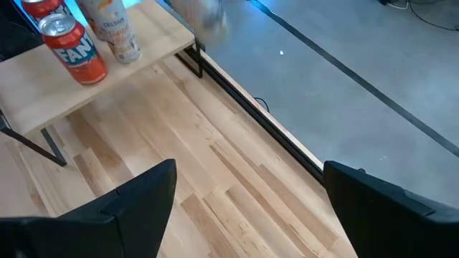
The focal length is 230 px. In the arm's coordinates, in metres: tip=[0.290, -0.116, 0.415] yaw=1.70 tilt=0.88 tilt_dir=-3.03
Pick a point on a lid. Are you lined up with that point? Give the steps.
Lid: pixel (56, 24)
Going straight down, the gripper lands at: (235, 241)
Offset right in the picture ≈ -0.298 m
Offset up in the picture ≈ 0.294 m
Picture right, in the arm's axes = (cos(yaw), sin(yaw)) = (cos(1.70), sin(1.70)) = (-0.129, 0.992)
Picture up, in the arm's axes = (-sin(yaw), cos(yaw)) = (-0.992, -0.129)
Move = offset right · picture right + offset up · picture up = -0.298 · (-0.129, 0.992) + 0.294 · (-0.992, -0.129) = (-0.253, -0.334) m
New position = tip + move = (0.290, -0.116) + (-0.253, -0.334) = (0.037, -0.450) m
Length of the move = √((-0.253)² + (-0.334)²) = 0.419 m
Lined up (within 0.02 m)? 0.419 ≥ 0.02, so no
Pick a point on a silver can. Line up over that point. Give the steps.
Silver can: pixel (107, 13)
Going straight down, the gripper lands at: (235, 241)
Offset right in the picture ≈ -0.224 m
Offset up in the picture ≈ 0.329 m
Picture right, in the arm's axes = (cos(yaw), sin(yaw)) = (cos(1.70), sin(1.70)) = (-0.129, 0.992)
Picture up, in the arm's axes = (-sin(yaw), cos(yaw)) = (-0.992, -0.129)
Move = offset right · picture right + offset up · picture up = -0.224 · (-0.129, 0.992) + 0.329 · (-0.992, -0.129) = (-0.297, -0.265) m
New position = tip + move = (0.290, -0.116) + (-0.297, -0.265) = (-0.007, -0.381) m
Length of the move = √((-0.297)² + (-0.265)²) = 0.398 m
Already lined up (within 0.02 m)? 0.398 ≥ 0.02, so no
